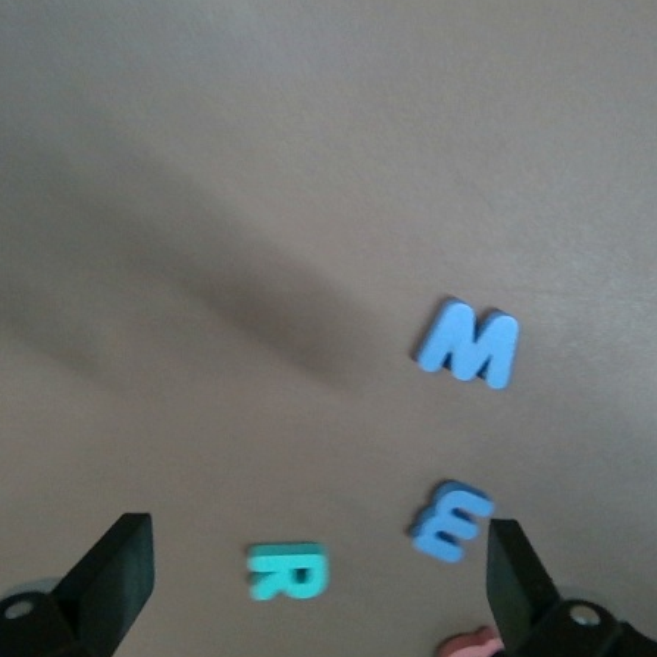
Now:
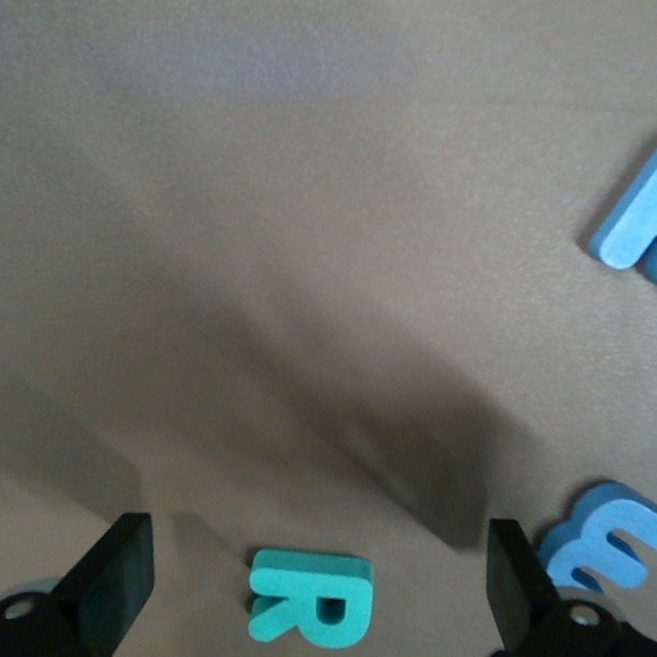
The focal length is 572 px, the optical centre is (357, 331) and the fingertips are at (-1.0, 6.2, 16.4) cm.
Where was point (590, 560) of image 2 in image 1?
[445, 527]
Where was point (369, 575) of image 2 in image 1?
[323, 551]
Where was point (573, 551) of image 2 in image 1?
[435, 523]
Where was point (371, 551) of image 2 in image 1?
[323, 537]
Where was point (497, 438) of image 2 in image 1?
[384, 462]
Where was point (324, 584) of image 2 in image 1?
[297, 561]
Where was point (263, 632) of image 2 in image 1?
[261, 594]
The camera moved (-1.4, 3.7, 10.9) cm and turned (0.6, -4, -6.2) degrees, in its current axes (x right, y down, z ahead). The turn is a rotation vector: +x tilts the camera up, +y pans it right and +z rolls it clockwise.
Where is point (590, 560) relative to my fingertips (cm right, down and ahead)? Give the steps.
Match in image 1: (445, 527)
Lens distortion: small
Corrected for the turn = (445, 527) rotated by (-0.6, 4, 6.2) degrees = (464, 547)
Shift in x = 464 - 590 = -126 px
Pixels from centre = 464 - 357 = 107 px
Depth = (focal length * move right - pixels from centre * move ahead) / shift = (572 * (-1.4) - 107 * 10.9) / (-126) = (-800.8 - 1166.3) / (-126) = -1967.1 / (-126) = 15.6 cm
Right of the camera = (x - centre x) * depth / focal length = (590 - 357) * 15.6 / 572 = 6.4 cm
Down from the camera = (y - centre y) * depth / focal length = (560 - 331) * 15.6 / 572 = 6.2 cm
From the fingertips = (right, down, depth) - fingertips = (6.4, 6.2, 15.6) - (-1.0, 6.2, 16.4) = (7.4, 0.0, -0.8) cm
Between the fingers? no
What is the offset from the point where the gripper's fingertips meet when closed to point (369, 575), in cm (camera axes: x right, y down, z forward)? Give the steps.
Match in image 1: (323, 551)
Lens distortion: small, but the parallax is too slight for a reliable depth
Estimated depth ~ 15.4 cm
Right of the camera = (x - centre x) * depth / focal length = (369 - 357) * 15.4 / 572 = 0.3 cm
Down from the camera = (y - centre y) * depth / focal length = (575 - 331) * 15.4 / 572 = 6.6 cm
From the fingertips = (right, down, depth) - fingertips = (0.3, 6.6, 15.4) - (-1.0, 6.2, 16.4) = (1.3, 0.4, -1.0) cm
Between the fingers? yes
